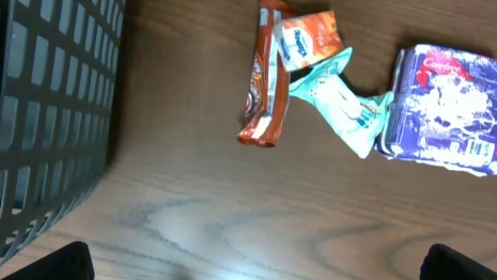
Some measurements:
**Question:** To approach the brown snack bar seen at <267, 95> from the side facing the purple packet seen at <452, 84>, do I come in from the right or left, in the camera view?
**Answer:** Right.

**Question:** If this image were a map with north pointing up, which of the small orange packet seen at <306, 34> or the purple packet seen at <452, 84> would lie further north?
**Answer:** The small orange packet.

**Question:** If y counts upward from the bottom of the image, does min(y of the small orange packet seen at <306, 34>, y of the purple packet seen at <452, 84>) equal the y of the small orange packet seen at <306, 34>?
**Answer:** No.

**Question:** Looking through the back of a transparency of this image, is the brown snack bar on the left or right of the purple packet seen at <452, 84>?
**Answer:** Right.

